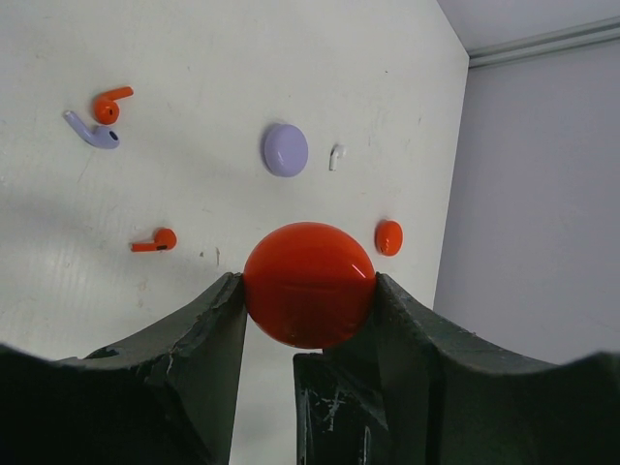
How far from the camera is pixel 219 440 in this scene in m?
0.106

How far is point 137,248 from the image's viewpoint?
26.6cm

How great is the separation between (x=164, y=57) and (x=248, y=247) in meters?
0.167

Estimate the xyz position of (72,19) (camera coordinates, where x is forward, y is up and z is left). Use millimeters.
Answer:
(230, 132, 146)

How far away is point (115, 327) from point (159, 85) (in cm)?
17.6

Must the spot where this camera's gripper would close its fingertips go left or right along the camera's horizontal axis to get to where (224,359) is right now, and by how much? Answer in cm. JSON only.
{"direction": "left", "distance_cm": 2.5}

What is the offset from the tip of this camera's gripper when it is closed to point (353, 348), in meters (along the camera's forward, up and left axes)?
(0.028, -0.034, -0.020)

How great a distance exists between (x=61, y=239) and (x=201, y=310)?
18.4cm

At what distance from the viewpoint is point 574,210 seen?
0.613 metres

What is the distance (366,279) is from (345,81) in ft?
1.193

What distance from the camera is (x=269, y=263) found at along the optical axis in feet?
0.433

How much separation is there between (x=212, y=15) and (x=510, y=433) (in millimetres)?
340

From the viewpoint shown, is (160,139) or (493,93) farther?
(493,93)

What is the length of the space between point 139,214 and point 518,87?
28.34 inches

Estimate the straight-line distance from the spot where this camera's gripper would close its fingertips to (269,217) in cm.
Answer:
22.4

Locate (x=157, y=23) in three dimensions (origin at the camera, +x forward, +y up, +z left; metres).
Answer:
(0.269, 0.152, 0.110)

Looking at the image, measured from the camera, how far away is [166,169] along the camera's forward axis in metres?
0.283

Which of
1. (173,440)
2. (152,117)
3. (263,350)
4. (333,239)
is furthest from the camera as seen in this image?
(263,350)

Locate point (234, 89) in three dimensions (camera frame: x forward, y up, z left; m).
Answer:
(0.325, 0.126, 0.065)

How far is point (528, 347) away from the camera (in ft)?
2.024

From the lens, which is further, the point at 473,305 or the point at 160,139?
the point at 473,305

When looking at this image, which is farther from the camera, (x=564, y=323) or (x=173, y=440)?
(x=564, y=323)

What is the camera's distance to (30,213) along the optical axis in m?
0.222

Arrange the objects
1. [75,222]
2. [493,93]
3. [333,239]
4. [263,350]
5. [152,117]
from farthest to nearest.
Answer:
[493,93], [263,350], [152,117], [75,222], [333,239]

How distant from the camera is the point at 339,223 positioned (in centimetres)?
45.2

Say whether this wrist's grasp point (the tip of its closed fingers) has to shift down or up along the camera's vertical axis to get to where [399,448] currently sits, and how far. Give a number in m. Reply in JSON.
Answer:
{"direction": "down", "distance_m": 0.040}

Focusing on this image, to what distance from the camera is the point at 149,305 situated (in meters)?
0.282
